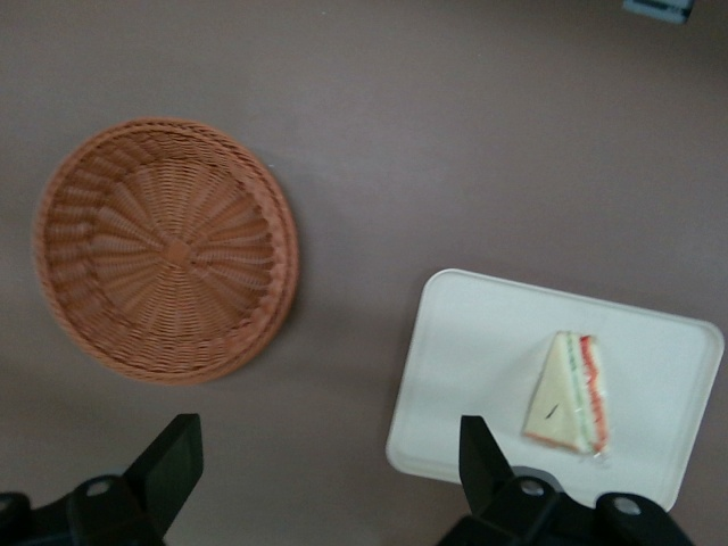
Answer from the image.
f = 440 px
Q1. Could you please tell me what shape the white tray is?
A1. Rectangular with rounded corners

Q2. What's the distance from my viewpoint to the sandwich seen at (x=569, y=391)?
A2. About 49.6 centimeters from the camera.

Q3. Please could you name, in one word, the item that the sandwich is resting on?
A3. Tray

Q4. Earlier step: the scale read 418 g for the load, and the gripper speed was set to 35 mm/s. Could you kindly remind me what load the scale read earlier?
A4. The scale read 418 g.

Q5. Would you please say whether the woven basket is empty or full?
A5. The woven basket is empty.

